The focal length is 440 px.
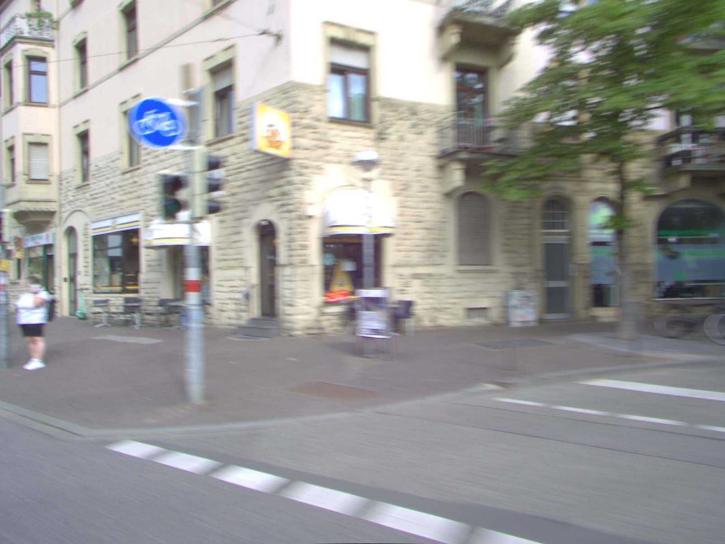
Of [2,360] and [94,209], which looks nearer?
[2,360]

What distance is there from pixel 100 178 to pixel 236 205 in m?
8.21

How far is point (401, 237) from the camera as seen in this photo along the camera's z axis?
1176cm

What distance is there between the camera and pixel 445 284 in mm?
12131

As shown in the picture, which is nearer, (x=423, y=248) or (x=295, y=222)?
(x=295, y=222)

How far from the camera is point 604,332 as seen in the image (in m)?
11.0

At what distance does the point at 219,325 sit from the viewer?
1237 centimetres

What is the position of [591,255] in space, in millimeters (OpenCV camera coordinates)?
(6999, -489, 13579)

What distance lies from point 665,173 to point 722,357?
8.02m

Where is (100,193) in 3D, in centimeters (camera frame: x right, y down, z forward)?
(-982, -283, 1684)

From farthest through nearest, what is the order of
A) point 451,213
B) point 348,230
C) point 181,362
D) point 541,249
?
point 541,249
point 451,213
point 348,230
point 181,362

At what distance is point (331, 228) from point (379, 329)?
3.16m

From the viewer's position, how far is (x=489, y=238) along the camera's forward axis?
42.3ft

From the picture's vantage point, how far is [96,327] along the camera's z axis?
13842 mm

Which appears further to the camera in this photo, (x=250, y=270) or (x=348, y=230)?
(x=250, y=270)

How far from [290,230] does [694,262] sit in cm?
1274

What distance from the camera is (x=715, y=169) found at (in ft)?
43.2

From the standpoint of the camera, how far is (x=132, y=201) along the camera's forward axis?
15.4m

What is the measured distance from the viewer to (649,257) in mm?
13860

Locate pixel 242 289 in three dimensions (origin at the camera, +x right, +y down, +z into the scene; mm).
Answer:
(-3166, 452, 11761)

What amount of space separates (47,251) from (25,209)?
3.60 meters

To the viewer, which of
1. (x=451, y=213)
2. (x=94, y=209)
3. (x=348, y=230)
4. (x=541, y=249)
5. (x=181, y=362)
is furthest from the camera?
(x=94, y=209)

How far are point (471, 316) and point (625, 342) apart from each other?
3.95 m
